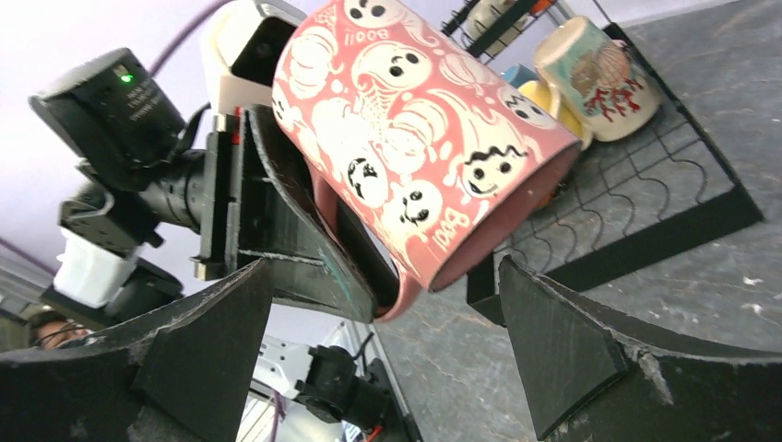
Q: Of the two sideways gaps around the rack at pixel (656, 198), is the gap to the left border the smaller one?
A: no
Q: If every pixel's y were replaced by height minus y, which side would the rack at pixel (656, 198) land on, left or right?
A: right
